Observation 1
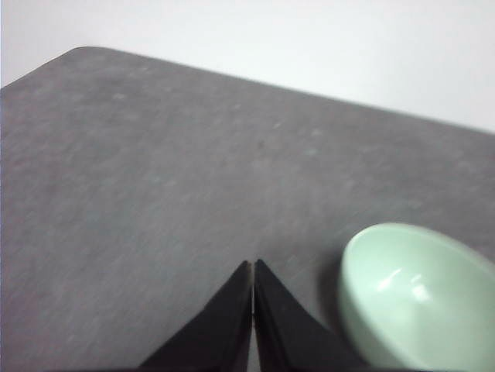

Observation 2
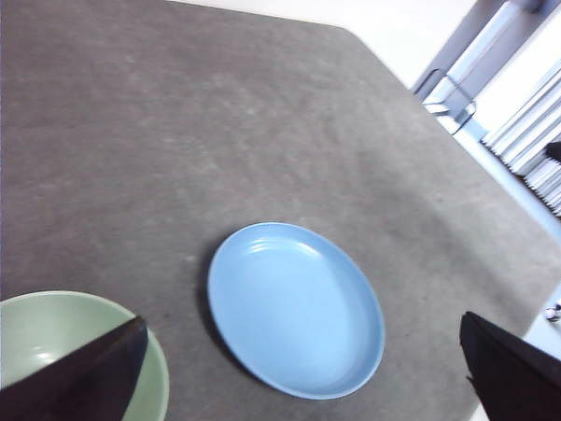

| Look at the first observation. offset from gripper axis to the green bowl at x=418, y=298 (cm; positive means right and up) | +13.7, -12.1 |
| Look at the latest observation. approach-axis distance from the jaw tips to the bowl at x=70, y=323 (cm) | 16.0 |
